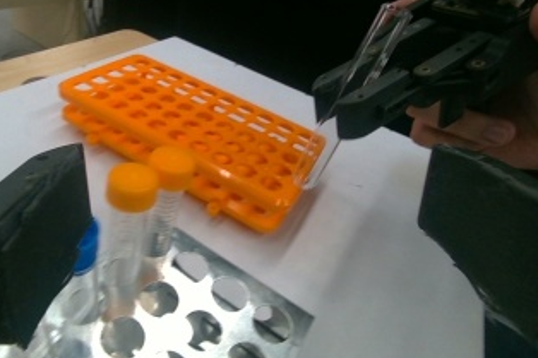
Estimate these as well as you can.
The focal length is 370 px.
Query: Looking at the picture, what's the actual width of the orange cap at (131, 194)? Answer in a sentence.
Result: The estimated width of the orange cap at (131, 194) is 0.019 metres.
Query: How much distance separates the camera from the orange rack? Answer in a sentence.
Result: The distance between the camera and the orange rack comes out to 0.346 metres.
Query: Along the viewing direction, how far away is the orange cap at (131, 194)? Answer in a sentence.
Result: Measured from the camera, the orange cap at (131, 194) is 0.145 metres away.
